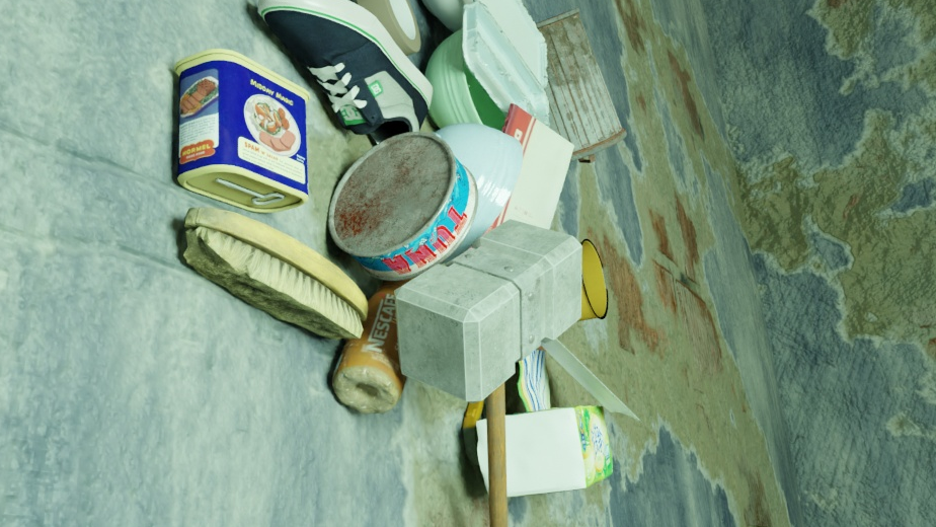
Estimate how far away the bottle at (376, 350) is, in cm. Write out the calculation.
Edges: (381, 284), (385, 412)
Actual size across the view: about 11.3 cm
Size in the image = sqrt((385 - 381)^2 + (412 - 284)^2) = 128 px
Focal length: about 930 px
Depth = focal length * actual size / size in the image = 930 * 11.3 / 128 = 82.1 cm
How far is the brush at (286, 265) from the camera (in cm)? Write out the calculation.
Edges: (184, 226), (366, 318)
Actual size across the view: about 15.4 cm
Size in the image = sqrt((366 - 184)^2 + (318 - 226)^2) = 204 px
Depth = focal length * actual size / size in the image = 930 * 15.4 / 204 = 70.2 cm
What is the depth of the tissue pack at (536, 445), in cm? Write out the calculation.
Edges: (476, 458), (609, 443)
Actual size across the view: about 14.1 cm
Size in the image = sqrt((609 - 476)^2 + (458 - 443)^2) = 134 px
Depth = focal length * actual size / size in the image = 930 * 14.1 / 134 = 97.9 cm
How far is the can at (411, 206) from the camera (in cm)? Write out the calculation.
Edges: (329, 206), (476, 206)
Actual size across the view: about 12.9 cm
Size in the image = 476 - 329 = 147 px
Depth = focal length * actual size / size in the image = 930 * 12.9 / 147 = 81.6 cm
